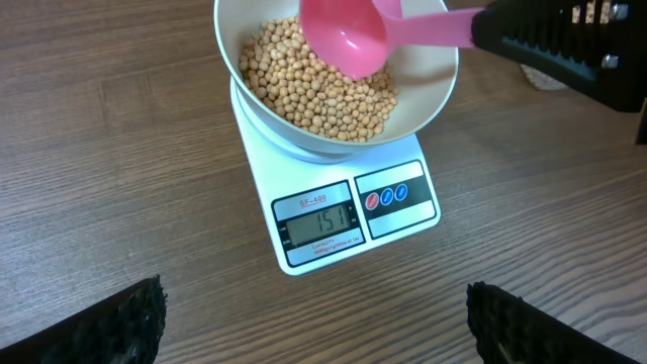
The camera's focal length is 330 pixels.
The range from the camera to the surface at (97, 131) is 262 millimeters.
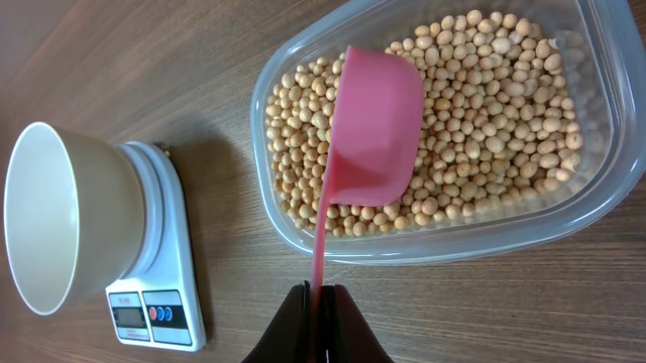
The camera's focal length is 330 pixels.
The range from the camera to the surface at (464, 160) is 155 millimeters.
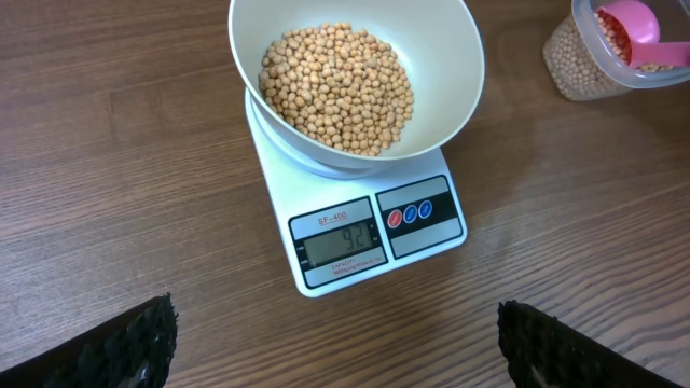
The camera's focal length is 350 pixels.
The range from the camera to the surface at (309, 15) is 277 millimeters.
